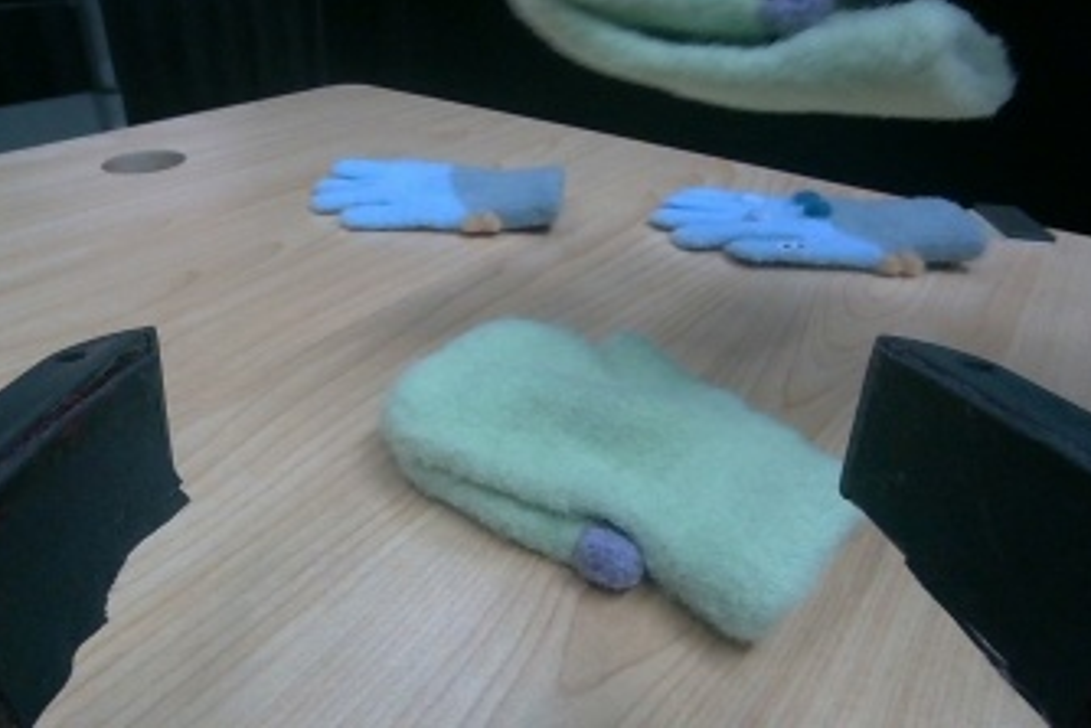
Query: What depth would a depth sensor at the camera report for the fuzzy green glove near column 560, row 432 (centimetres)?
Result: 17.7
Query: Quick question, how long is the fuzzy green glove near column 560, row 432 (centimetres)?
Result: 10.6
